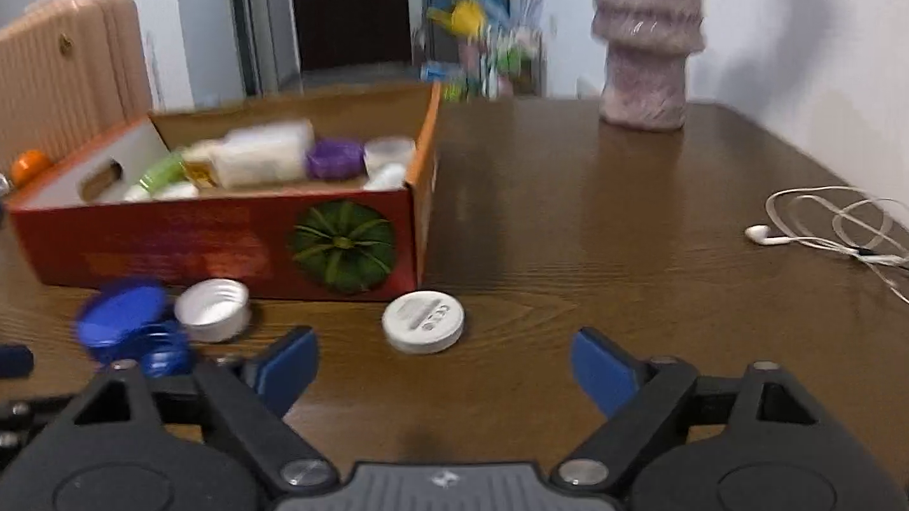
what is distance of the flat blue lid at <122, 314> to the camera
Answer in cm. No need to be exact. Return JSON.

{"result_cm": 23}

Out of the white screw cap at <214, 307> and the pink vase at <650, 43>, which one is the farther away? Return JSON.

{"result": "pink vase"}

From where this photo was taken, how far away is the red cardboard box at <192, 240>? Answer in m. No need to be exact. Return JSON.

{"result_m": 0.24}

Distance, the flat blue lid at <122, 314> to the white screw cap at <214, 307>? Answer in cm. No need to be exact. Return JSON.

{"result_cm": 7}

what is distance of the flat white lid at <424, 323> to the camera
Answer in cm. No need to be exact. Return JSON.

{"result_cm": 23}

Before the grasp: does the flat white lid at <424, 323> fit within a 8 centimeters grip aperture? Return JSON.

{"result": true}

